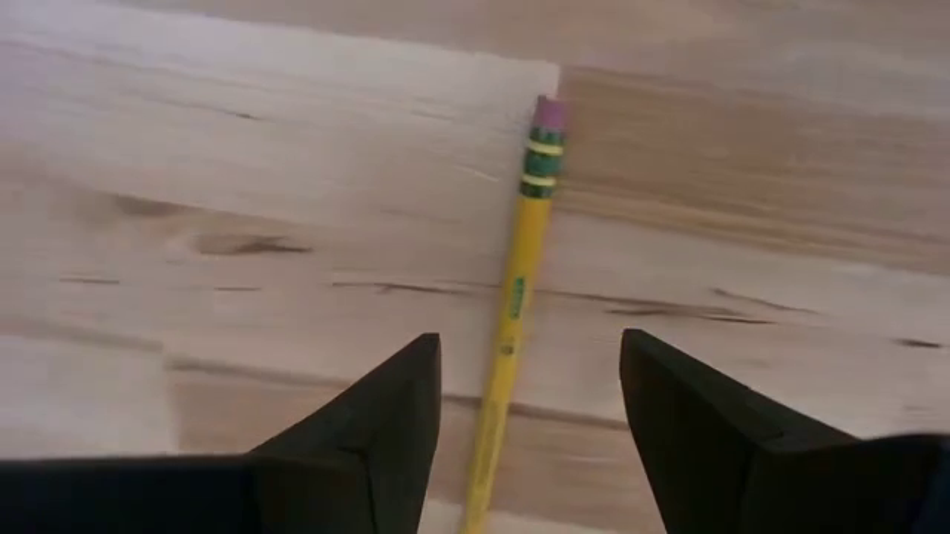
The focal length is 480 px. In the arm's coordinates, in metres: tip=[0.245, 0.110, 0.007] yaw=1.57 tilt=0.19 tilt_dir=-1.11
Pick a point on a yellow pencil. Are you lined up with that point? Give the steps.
Yellow pencil: at (515, 289)
Going straight down, the gripper lands at: (535, 318)
Error right in the image ≈ -0.005 m
Error up in the image ≈ 0.009 m
Image right, in the arm's axes = (cos(yaw), sin(yaw)) = (cos(1.57), sin(1.57)) = (0.001, 1.000)
Image up, in the arm's axes = (-sin(yaw), cos(yaw)) = (-1.000, 0.001)
Move = error right × image right + error up × image up = -0.005 × (0.001, 1.000) + 0.009 × (-1.000, 0.001) = (-0.009, -0.005) m
Goal = tip + move = (0.245, 0.110) + (-0.009, -0.005) = (0.236, 0.105) m
Distance to move = √((-0.009)² + (-0.005)²) = 0.010 m
Lined up (within 0.02 m)? 0.010 < 0.02, so yes
